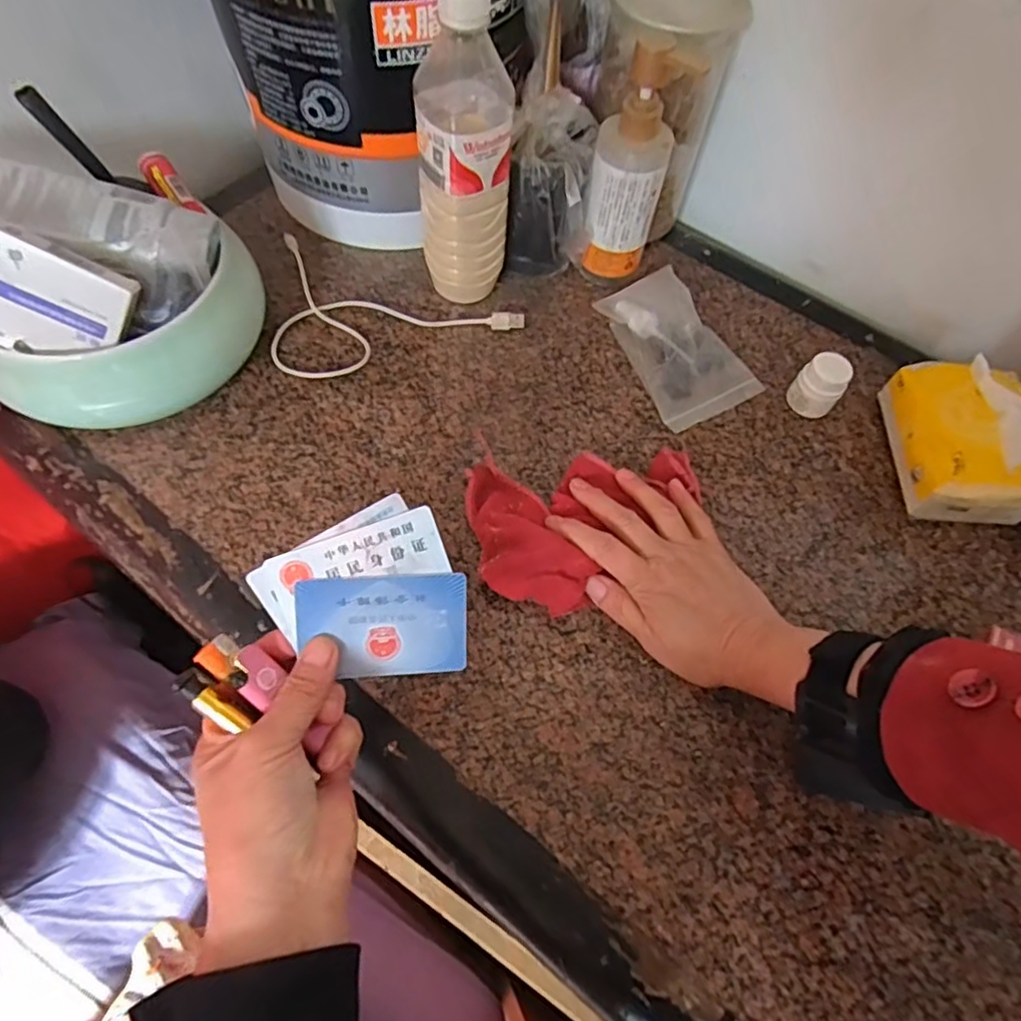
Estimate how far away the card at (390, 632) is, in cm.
33.0
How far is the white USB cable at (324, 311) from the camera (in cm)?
54.8
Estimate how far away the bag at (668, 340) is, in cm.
54.8
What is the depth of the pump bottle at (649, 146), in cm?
51.9
